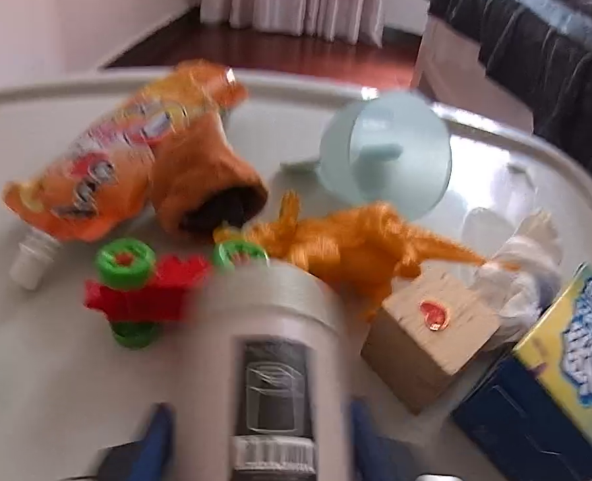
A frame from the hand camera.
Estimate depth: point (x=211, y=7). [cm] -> Approximately 161.3 centimeters.
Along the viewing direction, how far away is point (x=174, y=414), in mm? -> Roughly 96 millimeters.
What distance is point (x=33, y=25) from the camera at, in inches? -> Depth: 26.4 inches.
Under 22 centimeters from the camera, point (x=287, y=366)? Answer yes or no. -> Yes
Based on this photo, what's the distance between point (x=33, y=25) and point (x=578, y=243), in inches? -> It comes to 39.4 inches.
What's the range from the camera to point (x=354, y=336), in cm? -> It's 15.8 centimeters away.
